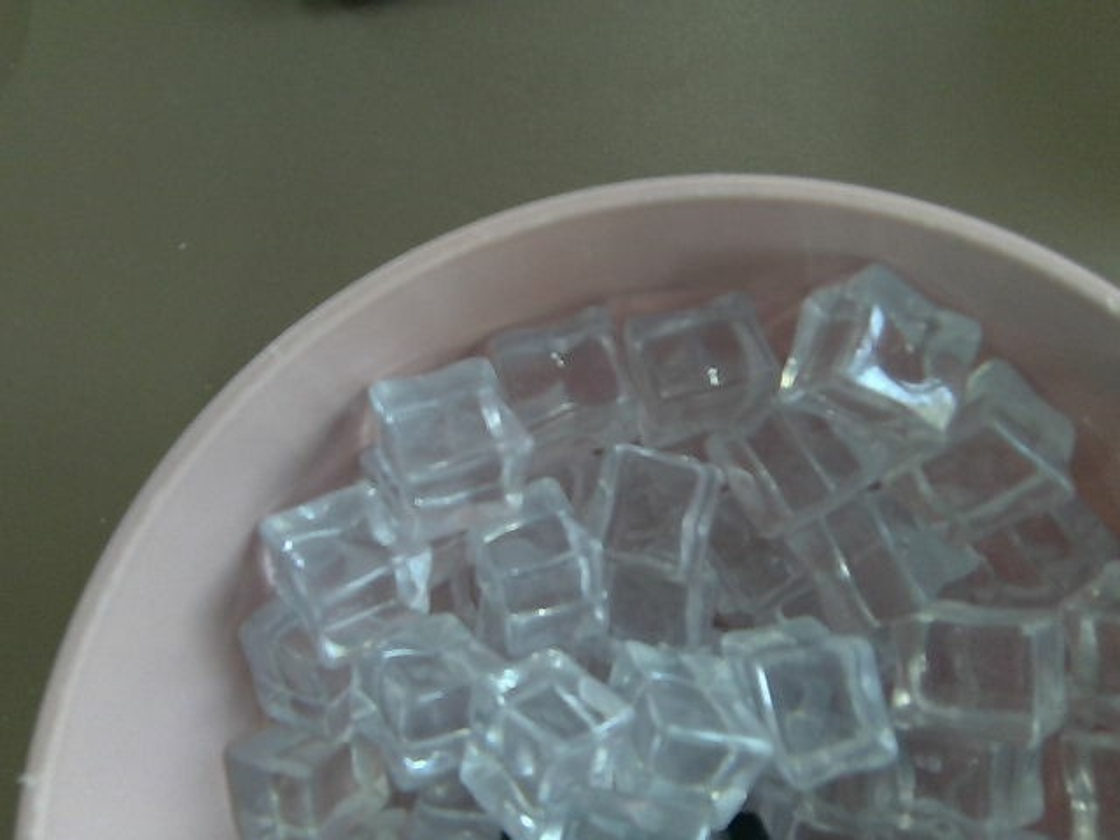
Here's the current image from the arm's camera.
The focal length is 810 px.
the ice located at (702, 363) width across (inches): 1.0
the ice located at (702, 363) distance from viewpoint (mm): 147
